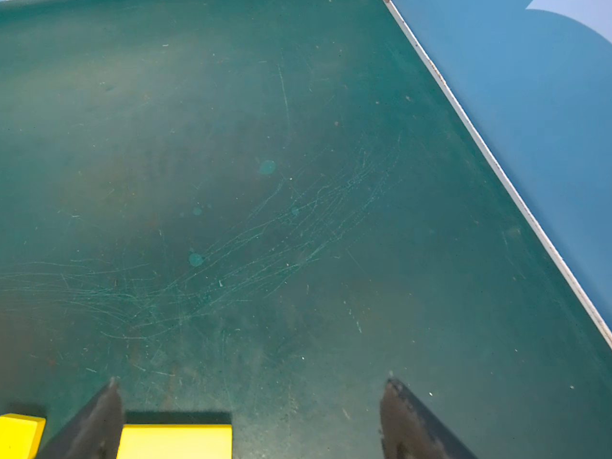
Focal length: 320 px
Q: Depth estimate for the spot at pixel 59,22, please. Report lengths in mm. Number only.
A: 363
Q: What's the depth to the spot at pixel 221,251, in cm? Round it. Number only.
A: 31
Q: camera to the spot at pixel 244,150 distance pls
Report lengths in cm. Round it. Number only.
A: 35
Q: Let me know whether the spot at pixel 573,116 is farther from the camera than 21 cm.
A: Yes.
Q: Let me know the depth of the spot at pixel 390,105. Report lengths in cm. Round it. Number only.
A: 42
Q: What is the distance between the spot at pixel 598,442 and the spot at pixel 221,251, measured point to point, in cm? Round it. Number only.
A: 35
